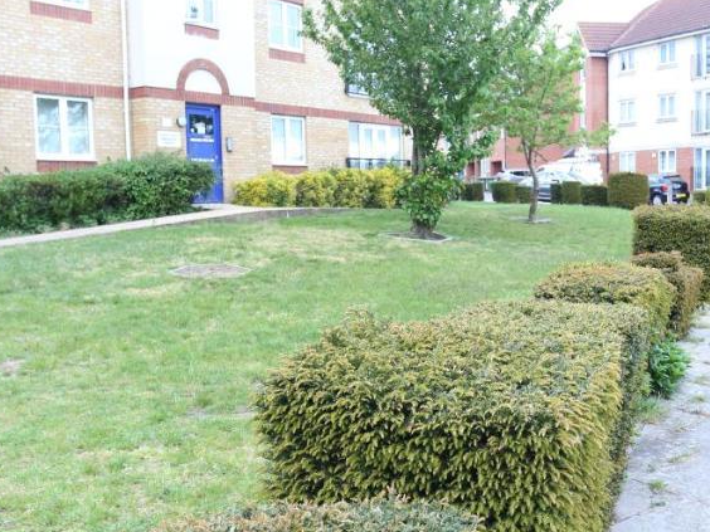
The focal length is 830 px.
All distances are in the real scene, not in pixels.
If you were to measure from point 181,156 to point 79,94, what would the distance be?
103 inches

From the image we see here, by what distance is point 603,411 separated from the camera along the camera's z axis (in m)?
2.87

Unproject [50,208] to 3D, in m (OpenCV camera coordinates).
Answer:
(-5.13, -0.99, 14.91)

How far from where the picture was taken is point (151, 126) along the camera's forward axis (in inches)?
757

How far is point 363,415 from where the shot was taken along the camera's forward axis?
9.26ft

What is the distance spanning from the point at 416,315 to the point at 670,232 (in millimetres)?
3189

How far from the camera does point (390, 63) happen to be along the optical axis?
14130mm

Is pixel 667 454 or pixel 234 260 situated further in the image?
pixel 234 260

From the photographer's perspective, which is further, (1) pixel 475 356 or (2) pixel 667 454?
(2) pixel 667 454

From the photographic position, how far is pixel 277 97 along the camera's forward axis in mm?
22777

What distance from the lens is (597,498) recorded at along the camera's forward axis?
118 inches

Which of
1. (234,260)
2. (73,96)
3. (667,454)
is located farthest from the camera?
(73,96)

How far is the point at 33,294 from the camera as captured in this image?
29.8ft

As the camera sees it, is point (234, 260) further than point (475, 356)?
Yes

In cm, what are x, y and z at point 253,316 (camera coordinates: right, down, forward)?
(-98, 50, 846)

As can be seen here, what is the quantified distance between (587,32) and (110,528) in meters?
54.4

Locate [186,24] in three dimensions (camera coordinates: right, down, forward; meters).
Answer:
(-3.83, -5.62, 19.92)

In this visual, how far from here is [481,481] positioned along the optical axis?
2.53 meters

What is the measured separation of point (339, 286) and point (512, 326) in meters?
6.44

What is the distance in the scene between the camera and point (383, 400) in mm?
2785

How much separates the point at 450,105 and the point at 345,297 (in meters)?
5.97

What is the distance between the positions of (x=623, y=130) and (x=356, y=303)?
45.4 meters

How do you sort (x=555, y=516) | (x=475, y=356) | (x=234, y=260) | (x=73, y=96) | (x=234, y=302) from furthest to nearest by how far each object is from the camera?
(x=73, y=96) > (x=234, y=260) > (x=234, y=302) > (x=475, y=356) > (x=555, y=516)
